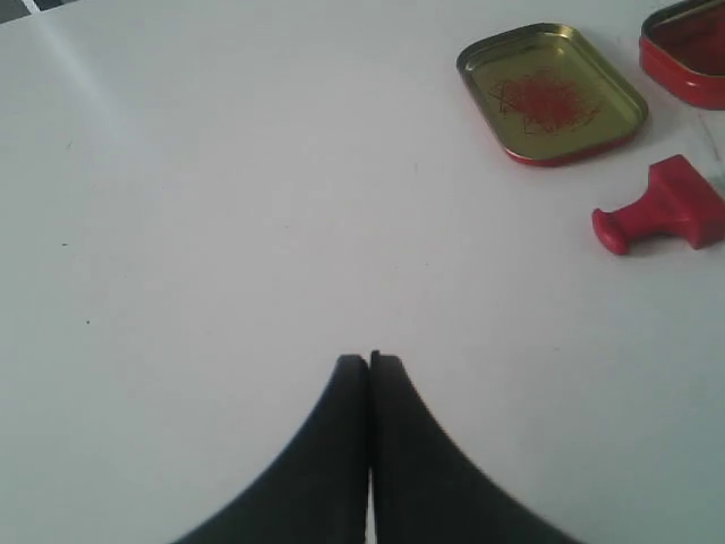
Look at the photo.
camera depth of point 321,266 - 12.2 in.
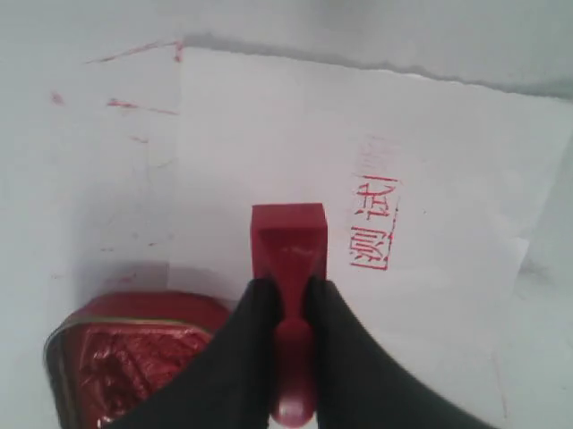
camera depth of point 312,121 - 6.8 in.
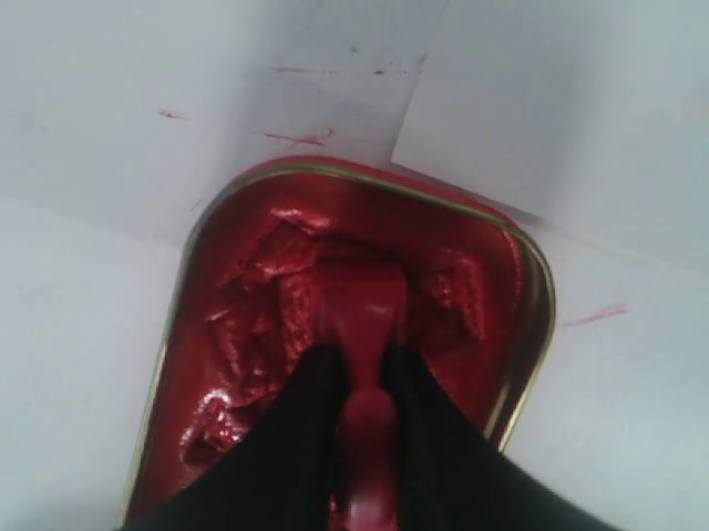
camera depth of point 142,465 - 5.3 in.
